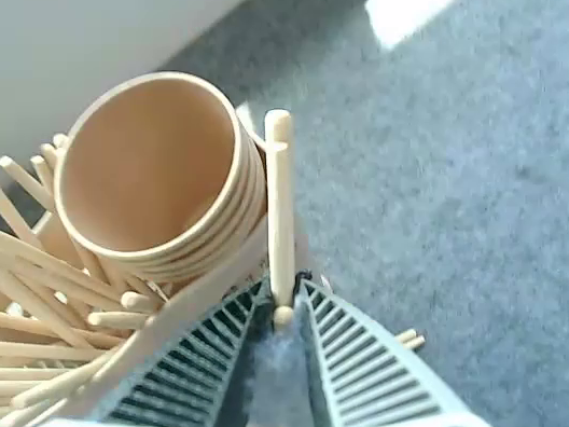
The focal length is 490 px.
* **the spot at pixel (130, 19) distance from viewpoint:** 42.7 centimeters
* **farthest of the spot at pixel (167, 381) and the spot at pixel (71, 40):** The spot at pixel (71, 40)
* **distant one of the spot at pixel (182, 352), the spot at pixel (53, 304):** The spot at pixel (53, 304)
